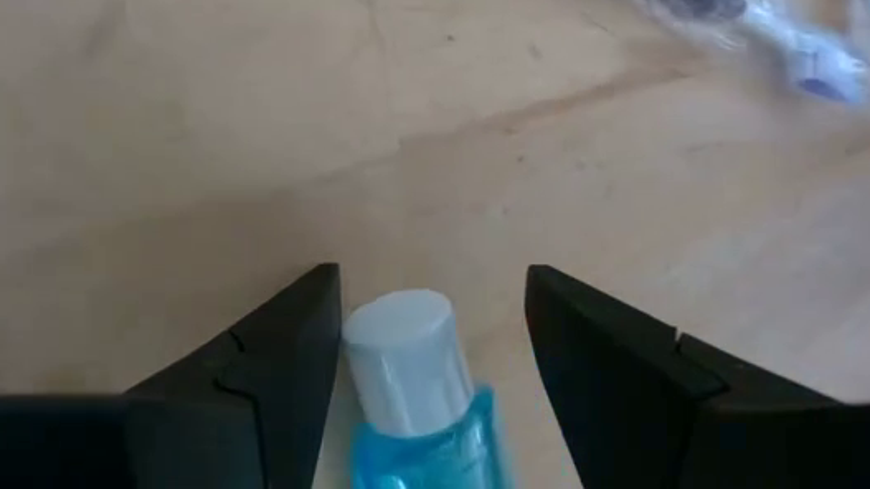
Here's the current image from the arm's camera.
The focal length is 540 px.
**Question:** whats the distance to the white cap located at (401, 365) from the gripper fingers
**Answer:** 2 centimeters

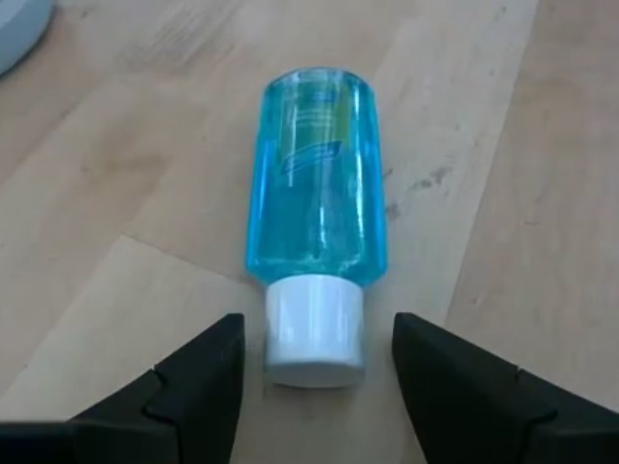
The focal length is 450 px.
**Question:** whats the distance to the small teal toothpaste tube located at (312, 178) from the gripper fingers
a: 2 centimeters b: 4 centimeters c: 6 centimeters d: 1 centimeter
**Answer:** b

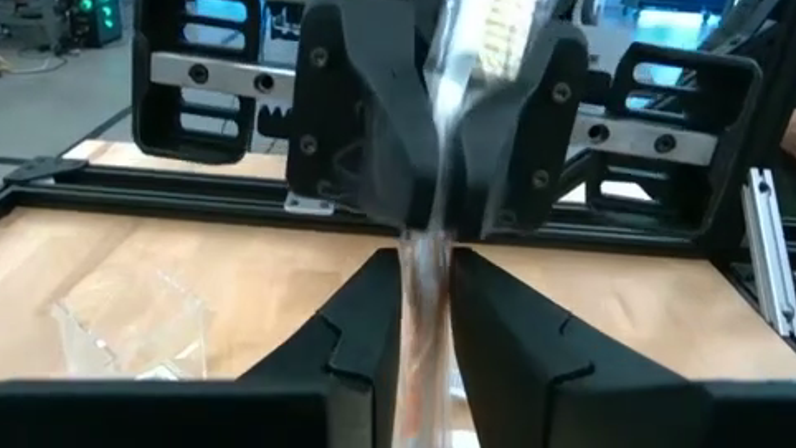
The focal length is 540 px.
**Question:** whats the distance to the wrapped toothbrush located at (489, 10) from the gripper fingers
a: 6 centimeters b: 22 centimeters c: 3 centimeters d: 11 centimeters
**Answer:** a

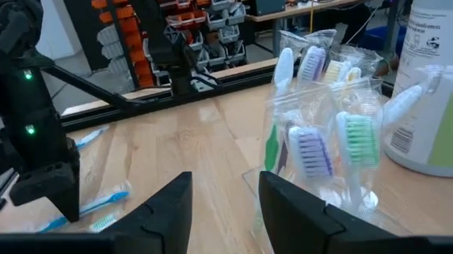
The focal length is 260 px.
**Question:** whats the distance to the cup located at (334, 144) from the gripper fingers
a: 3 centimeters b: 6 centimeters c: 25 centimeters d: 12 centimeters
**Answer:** b

